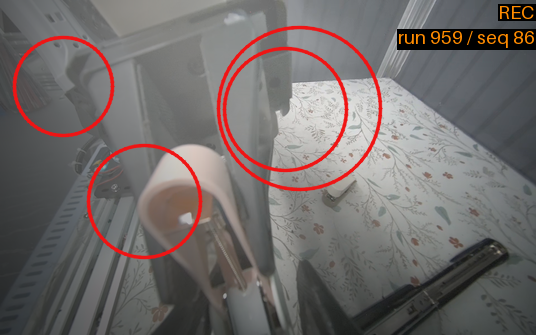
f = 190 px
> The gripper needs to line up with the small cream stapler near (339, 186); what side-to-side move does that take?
13.0 cm right
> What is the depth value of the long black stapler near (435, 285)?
21.9 cm
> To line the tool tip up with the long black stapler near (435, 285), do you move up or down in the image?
down
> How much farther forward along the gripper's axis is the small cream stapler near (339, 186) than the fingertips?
18.4 cm
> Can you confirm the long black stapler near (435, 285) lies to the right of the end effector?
yes
